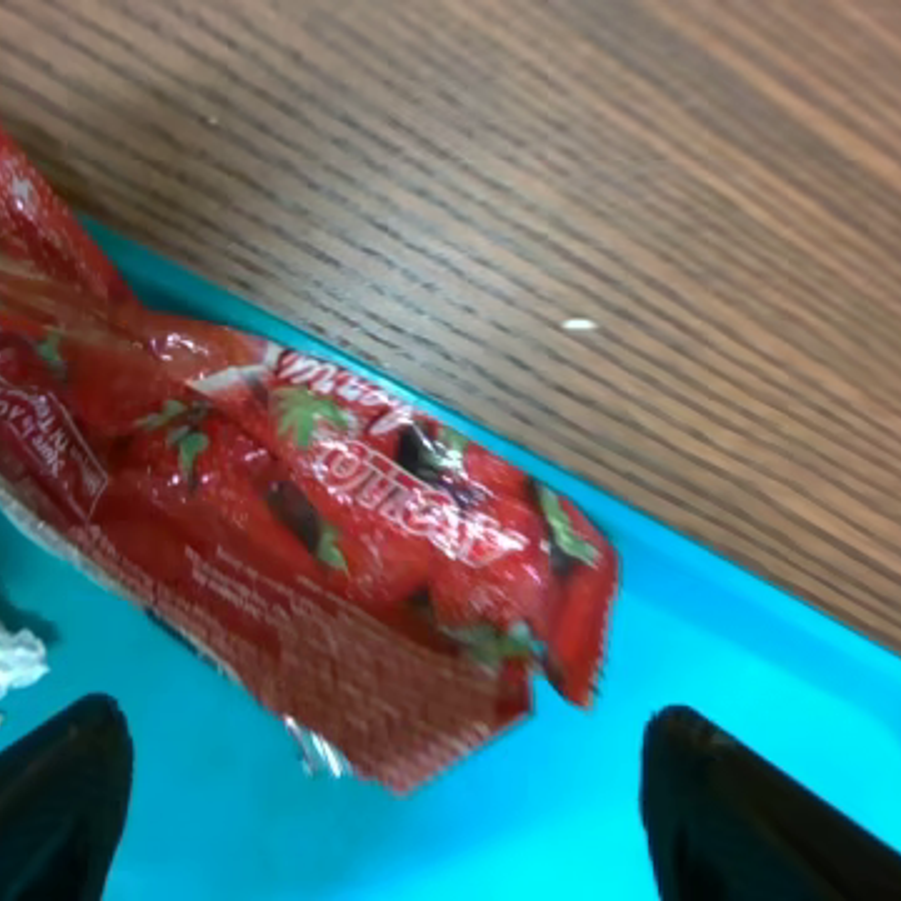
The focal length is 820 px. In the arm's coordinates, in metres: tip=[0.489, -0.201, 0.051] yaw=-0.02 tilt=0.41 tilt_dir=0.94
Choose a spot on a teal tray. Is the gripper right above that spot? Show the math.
Teal tray: at (519, 829)
Going straight down, the gripper lands at: (346, 669)
Gap right in the picture ~ 0.042 m
Gap up in the picture ~ -0.051 m
Picture right, in the arm's axes = (cos(yaw), sin(yaw)) = (cos(-0.02), sin(-0.02)) = (1.000, -0.020)
Picture up, in the arm's axes = (-sin(yaw), cos(yaw)) = (0.020, 1.000)
Move = gap right * picture right + gap up * picture up = 0.042 * (1.000, -0.020) + (-0.051) * (0.020, 1.000) = (0.041, -0.052) m
Goal = tip + move = (0.489, -0.201) + (0.041, -0.052) = (0.530, -0.253) m
Length of the move = sqrt(0.041**2 + (-0.052)**2) = 0.066 m
Lined up (within 0.02 m)? 0.066 >= 0.02, so no
